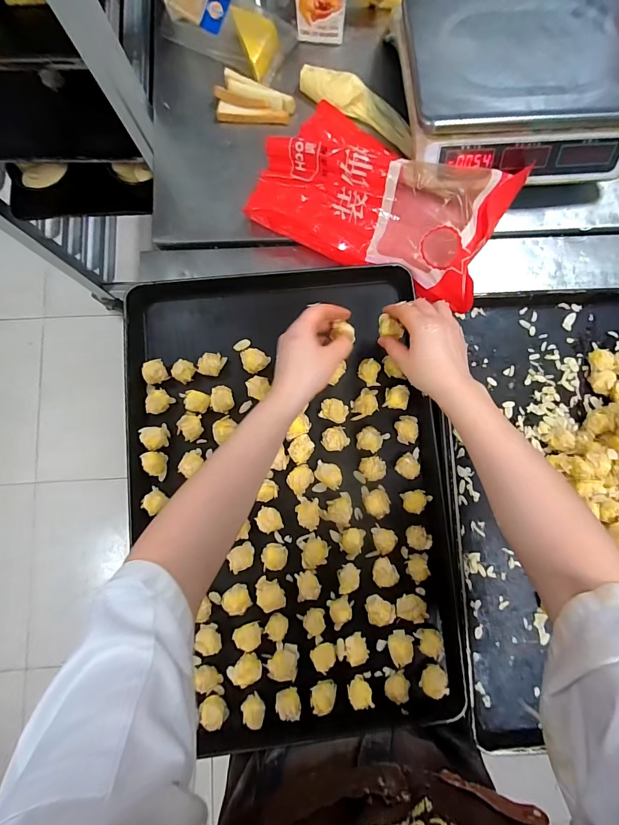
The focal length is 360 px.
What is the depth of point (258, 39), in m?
0.552
